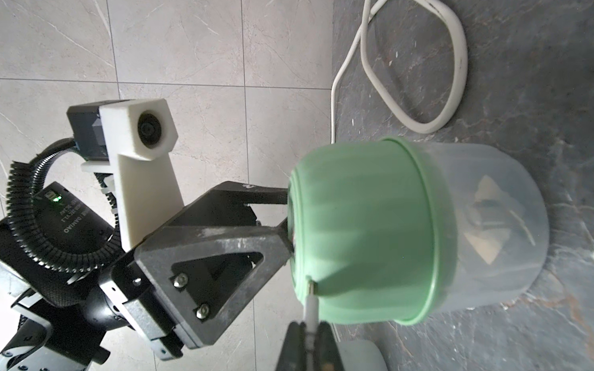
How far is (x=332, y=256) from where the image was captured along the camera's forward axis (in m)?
0.10

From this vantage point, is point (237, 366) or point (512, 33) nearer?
point (512, 33)

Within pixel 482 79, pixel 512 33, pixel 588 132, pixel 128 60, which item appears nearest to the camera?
pixel 588 132

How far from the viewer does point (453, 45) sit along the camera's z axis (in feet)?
0.53

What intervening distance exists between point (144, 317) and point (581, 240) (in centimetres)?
20.7

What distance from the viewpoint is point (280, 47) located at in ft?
1.89

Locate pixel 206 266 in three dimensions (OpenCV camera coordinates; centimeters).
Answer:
(-5.2, 4.4, 16.1)

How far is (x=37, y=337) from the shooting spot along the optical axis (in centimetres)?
20.8

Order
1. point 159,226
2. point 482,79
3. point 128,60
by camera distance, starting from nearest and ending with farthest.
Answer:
1. point 482,79
2. point 159,226
3. point 128,60

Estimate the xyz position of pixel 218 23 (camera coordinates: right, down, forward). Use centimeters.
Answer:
(-15.9, -31.0, 55.5)

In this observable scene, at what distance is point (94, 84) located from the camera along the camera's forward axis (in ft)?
1.84

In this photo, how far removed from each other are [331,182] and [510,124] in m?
0.10

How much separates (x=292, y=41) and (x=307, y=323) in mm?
590

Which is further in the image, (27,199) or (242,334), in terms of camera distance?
(242,334)

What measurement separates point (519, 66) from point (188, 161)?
1.970 feet

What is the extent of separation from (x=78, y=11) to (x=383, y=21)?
22.94 inches

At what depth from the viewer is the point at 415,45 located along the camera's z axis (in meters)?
0.21

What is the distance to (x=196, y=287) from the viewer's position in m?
0.15

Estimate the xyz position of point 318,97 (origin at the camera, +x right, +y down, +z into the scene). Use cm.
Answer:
(5.1, -18.7, 60.6)

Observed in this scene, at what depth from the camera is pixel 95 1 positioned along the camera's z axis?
0.53m

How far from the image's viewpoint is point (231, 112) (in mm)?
596

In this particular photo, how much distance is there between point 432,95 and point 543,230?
116 mm

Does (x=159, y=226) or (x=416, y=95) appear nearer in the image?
(x=159, y=226)
